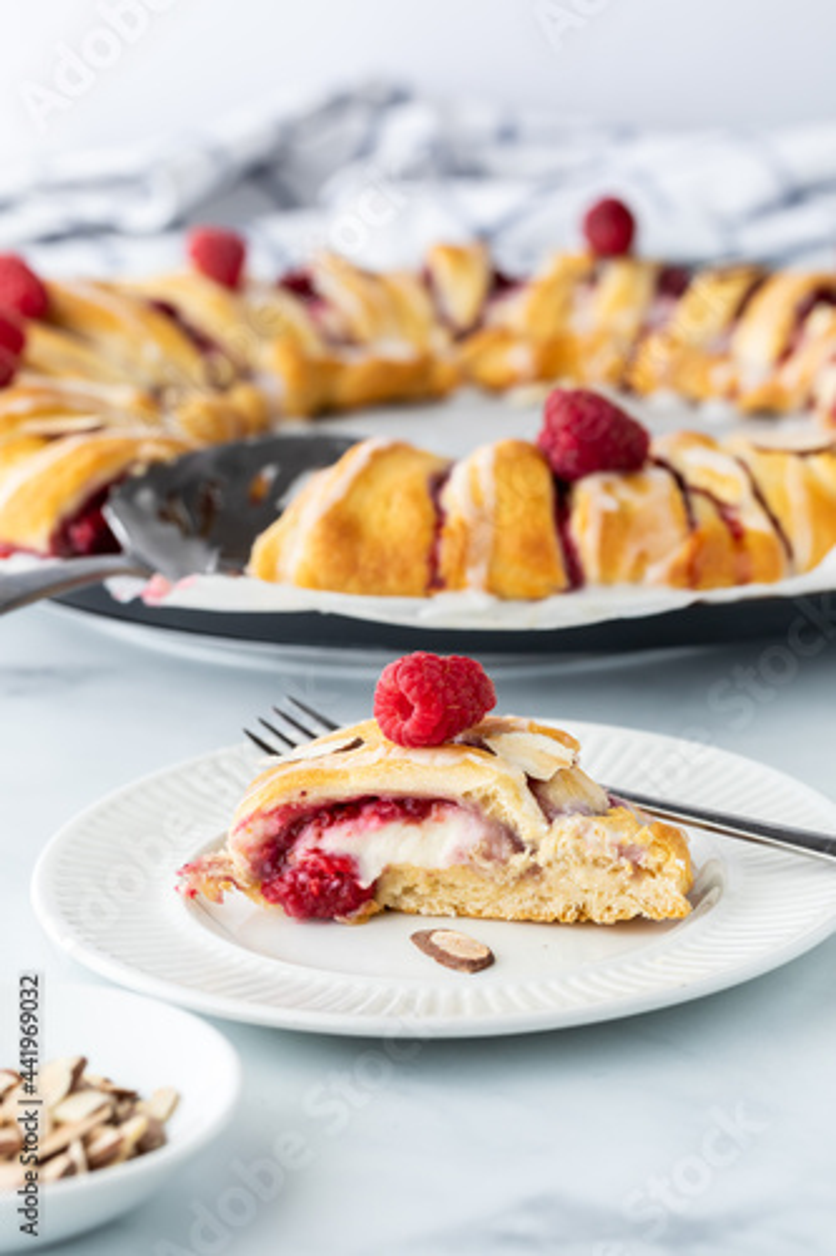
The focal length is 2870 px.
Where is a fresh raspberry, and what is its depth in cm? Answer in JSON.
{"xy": [430, 699], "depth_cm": 57.8}
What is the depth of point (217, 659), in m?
0.783
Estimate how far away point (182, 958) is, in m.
0.559
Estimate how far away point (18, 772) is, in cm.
70.3
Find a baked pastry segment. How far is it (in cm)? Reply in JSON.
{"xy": [445, 832], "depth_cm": 58.7}
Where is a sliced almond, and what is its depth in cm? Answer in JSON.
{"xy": [533, 752], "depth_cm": 58.8}
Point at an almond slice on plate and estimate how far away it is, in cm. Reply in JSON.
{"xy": [453, 950], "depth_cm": 56.1}
